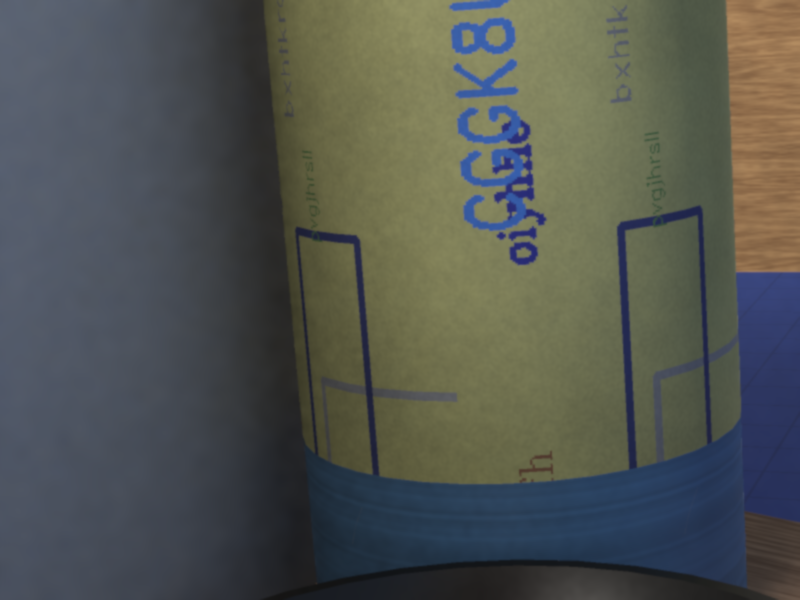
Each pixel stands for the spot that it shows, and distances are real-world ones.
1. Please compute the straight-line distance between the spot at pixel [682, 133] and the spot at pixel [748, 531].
11.9 centimeters
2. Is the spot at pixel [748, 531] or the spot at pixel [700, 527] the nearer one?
the spot at pixel [700, 527]
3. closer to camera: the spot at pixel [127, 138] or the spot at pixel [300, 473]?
the spot at pixel [127, 138]
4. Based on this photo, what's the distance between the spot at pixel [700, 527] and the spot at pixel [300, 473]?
9.1 centimeters
